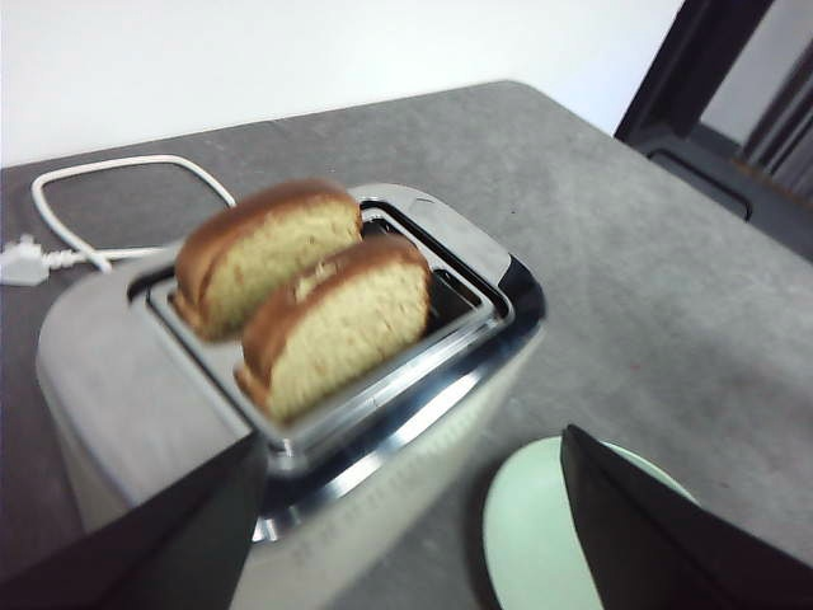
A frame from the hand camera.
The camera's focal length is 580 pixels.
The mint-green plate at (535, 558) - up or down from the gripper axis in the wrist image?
Down in the wrist-cam view.
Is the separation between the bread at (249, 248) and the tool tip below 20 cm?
Yes
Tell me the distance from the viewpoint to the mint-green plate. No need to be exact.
Maybe 42 cm.
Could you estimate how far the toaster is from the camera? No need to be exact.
I'd say 23 cm.
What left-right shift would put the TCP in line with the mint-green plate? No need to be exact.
Probably 9 cm right.
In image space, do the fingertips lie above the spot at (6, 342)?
No.
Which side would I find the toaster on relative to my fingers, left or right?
It's left for the toaster.
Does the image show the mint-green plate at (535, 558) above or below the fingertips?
In the image, the mint-green plate at (535, 558) is below the fingertips.
